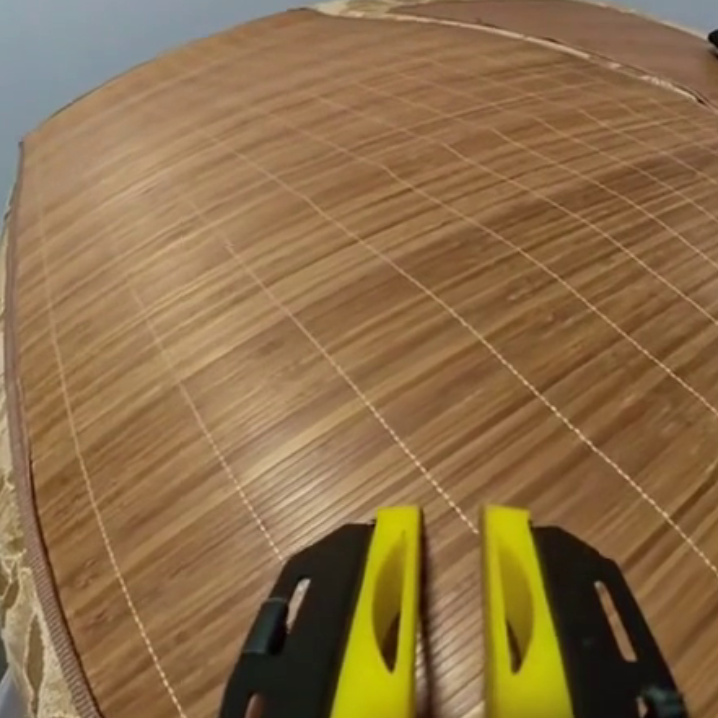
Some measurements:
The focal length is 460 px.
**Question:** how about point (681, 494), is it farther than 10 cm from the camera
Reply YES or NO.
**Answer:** YES

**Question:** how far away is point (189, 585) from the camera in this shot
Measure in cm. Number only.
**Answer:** 20.3

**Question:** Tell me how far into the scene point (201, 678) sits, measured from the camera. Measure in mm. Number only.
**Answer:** 171

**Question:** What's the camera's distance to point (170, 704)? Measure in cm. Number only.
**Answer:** 16.5

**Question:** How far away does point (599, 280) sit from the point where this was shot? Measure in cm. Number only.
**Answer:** 30.1

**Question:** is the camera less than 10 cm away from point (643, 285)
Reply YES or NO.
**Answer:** NO

